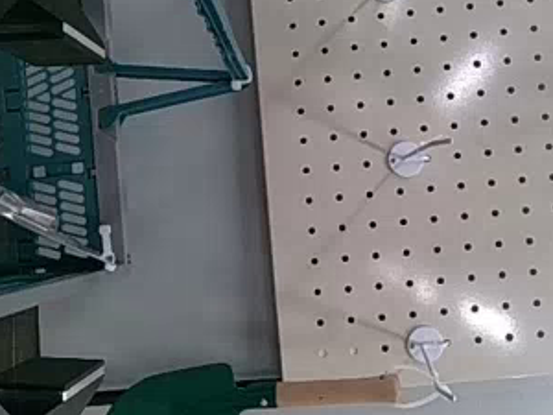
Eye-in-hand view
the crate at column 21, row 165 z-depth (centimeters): 33.3
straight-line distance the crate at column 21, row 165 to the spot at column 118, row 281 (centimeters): 15.3
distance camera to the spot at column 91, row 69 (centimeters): 32.8
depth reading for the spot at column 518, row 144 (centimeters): 36.4
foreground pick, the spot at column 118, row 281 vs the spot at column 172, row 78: spot at column 172, row 78
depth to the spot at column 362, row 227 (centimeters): 37.5
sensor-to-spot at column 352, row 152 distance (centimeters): 38.1
